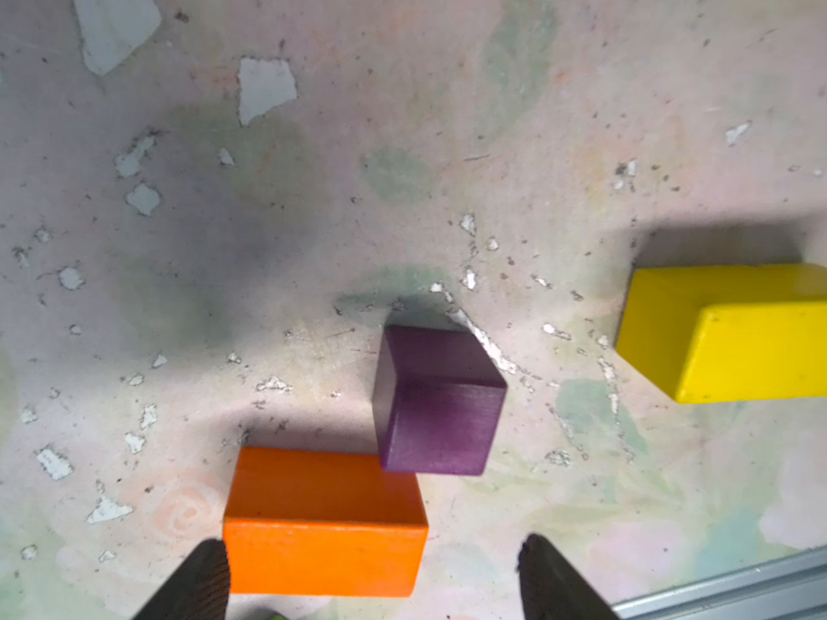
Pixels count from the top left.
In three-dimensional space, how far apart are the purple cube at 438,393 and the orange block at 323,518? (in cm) approx. 5.0 centimeters
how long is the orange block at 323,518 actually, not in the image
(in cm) approx. 5.8 centimeters
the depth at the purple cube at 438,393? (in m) approx. 0.108 meters
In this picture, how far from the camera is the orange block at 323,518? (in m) approx. 0.123 meters
